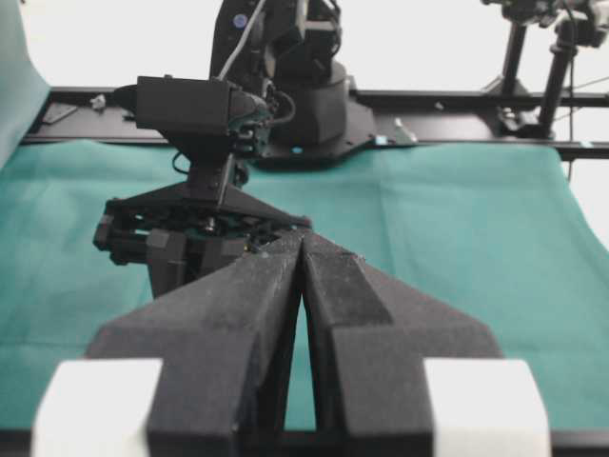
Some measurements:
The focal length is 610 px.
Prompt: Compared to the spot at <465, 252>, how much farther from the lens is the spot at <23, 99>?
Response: about 0.135 m

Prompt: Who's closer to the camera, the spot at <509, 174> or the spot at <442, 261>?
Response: the spot at <442, 261>

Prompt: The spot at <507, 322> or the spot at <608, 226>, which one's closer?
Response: the spot at <507, 322>

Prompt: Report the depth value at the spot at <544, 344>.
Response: about 0.472 m

